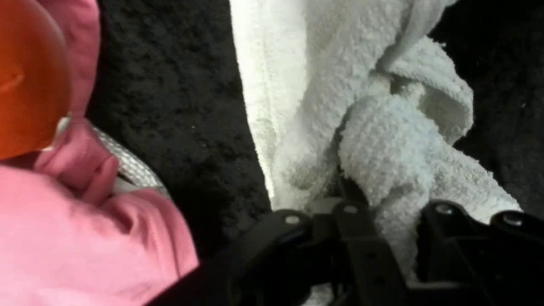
Operator: does the camera sit more than 50 millimeters from the point at 353,250
Robot: yep
Operator: Estimate how far from the lens the white rag at 298,45 is. (in millimeters)
Robot: 180 millimeters
Operator: I want to know how far the point at 184,213 is from the camera. (in millimeters)
Robot: 267 millimeters
